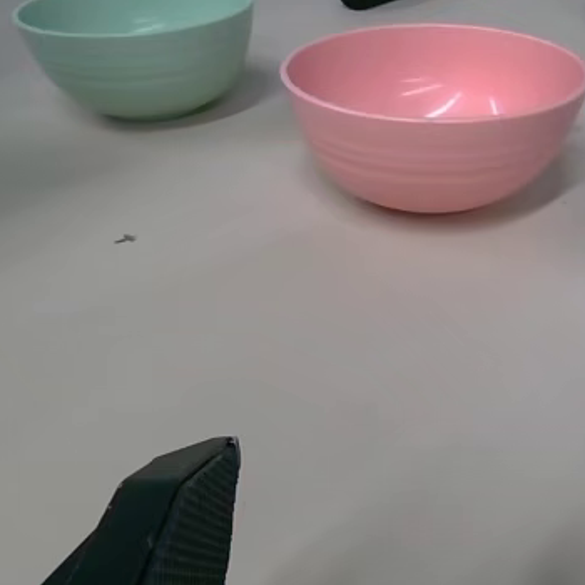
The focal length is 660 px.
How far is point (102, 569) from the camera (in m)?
0.065
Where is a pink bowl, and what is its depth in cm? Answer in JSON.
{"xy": [450, 89], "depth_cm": 33.6}
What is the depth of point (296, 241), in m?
0.280
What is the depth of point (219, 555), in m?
0.091
